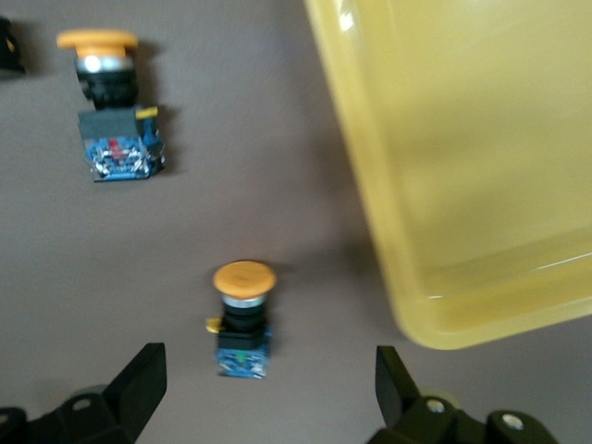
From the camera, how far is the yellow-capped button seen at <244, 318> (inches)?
Depth: 9.0 in.
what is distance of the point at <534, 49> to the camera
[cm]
The depth is 20.2 cm.
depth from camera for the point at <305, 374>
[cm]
About 27.4 cm from the camera.
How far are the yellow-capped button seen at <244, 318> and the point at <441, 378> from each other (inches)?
The distance is about 6.4 in.
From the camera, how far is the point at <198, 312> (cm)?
It's roughly 25.8 cm from the lens.
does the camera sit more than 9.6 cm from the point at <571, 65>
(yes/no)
yes
